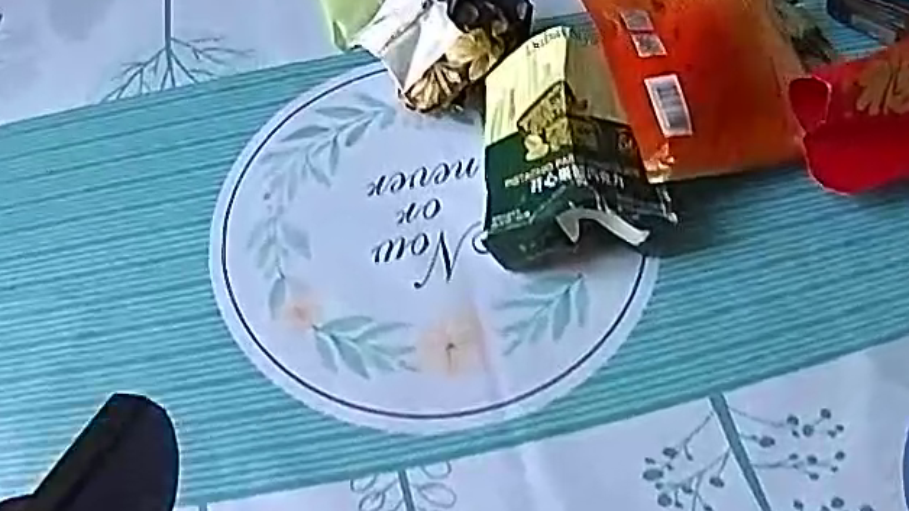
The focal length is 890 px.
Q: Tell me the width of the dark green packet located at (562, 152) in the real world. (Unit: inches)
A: My estimate is 2.6 in.
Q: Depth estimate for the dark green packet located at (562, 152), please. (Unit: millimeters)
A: Its depth is about 365 mm.
